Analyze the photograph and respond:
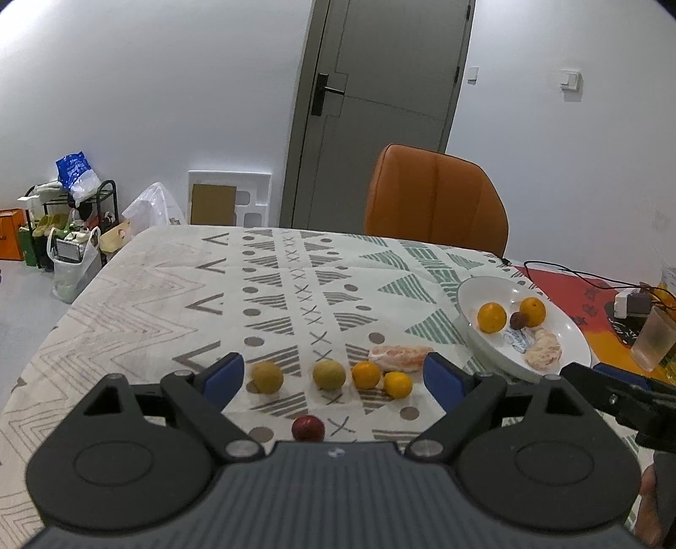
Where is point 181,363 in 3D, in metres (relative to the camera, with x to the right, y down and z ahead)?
(-0.132, 0.070, 0.242)

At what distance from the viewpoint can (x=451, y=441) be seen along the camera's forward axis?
0.203 feet

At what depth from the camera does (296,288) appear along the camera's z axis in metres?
0.381

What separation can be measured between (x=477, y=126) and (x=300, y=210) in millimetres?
1079

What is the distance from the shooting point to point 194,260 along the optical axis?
0.397m

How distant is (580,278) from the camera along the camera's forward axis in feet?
2.096

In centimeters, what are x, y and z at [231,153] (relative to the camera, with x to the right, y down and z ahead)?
(-54.8, -67.6, 149.6)

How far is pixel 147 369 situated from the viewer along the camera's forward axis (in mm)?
228

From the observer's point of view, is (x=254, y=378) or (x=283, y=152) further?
(x=283, y=152)

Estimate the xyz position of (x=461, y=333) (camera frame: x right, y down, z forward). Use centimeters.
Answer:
(15.1, 6.2, 35.3)

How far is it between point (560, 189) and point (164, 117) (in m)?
1.851

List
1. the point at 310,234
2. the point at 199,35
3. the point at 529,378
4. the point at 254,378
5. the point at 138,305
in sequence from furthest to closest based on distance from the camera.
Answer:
1. the point at 199,35
2. the point at 310,234
3. the point at 138,305
4. the point at 529,378
5. the point at 254,378

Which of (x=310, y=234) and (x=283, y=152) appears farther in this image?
(x=283, y=152)

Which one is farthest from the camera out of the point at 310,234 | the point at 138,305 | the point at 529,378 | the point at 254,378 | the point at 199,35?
the point at 199,35

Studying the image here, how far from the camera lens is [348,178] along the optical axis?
1.674 meters

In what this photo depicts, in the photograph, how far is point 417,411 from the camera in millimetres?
252

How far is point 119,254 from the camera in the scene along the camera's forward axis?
1.232 ft

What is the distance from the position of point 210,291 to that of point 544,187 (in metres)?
1.213

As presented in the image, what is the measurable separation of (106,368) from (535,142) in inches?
56.65

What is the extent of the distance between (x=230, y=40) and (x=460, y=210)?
1379mm

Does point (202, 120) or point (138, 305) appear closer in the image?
point (138, 305)

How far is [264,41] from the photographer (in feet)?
3.954

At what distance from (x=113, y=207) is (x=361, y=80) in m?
1.553
